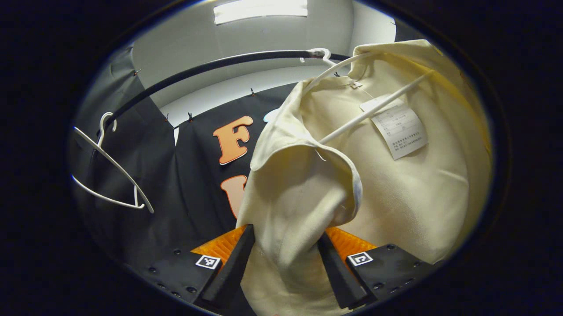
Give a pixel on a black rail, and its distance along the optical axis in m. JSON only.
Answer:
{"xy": [211, 68], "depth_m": 0.159}

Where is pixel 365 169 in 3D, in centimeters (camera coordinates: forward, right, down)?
(11.7, 8.0, 1.0)

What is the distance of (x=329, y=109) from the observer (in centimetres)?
15.9

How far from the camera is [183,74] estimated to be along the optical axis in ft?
0.451

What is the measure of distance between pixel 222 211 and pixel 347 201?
0.675 meters

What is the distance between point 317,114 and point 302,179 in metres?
0.102

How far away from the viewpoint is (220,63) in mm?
154

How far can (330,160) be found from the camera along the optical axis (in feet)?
0.349

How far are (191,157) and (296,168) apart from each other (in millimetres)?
825

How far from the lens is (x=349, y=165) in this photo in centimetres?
9.1

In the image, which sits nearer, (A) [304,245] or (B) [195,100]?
(A) [304,245]

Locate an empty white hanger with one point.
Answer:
[110,175]

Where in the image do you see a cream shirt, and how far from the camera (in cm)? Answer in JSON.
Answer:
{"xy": [387, 184], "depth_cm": 9.9}

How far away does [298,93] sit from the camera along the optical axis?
16.3 cm

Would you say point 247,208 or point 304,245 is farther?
point 247,208

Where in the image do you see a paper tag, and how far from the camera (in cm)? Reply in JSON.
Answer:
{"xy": [400, 131], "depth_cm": 9.6}

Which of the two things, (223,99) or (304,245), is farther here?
(223,99)

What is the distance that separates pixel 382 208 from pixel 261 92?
3.522ft

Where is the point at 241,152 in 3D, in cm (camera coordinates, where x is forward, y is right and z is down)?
(72.8, -21.4, -4.8)

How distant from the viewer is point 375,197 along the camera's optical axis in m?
0.105

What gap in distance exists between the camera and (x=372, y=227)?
0.098 m
